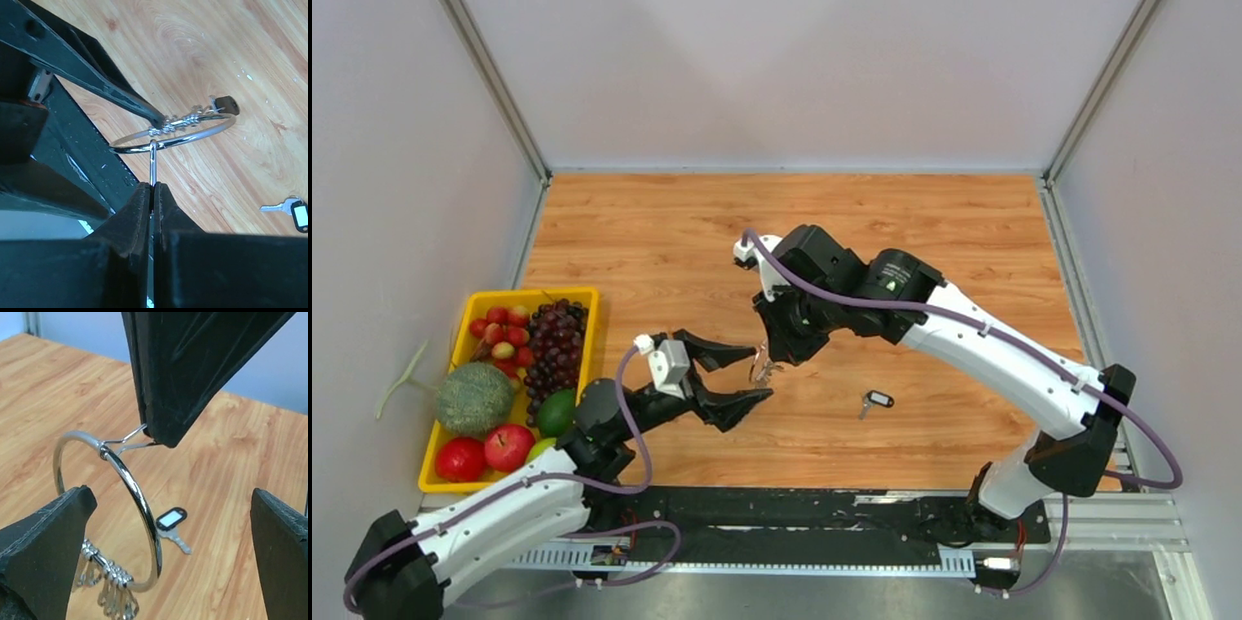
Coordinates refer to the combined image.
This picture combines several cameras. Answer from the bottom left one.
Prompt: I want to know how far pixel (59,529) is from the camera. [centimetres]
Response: Somewhere near 11.4 centimetres.

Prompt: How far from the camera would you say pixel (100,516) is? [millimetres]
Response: It's about 448 millimetres away.

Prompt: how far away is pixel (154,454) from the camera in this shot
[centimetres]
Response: 55.5 centimetres from the camera.

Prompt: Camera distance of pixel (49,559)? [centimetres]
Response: It's roughly 10.6 centimetres from the lens.

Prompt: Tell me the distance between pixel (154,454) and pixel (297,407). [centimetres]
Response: About 39.6 centimetres.

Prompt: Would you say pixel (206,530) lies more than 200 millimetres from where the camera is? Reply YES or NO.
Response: YES.

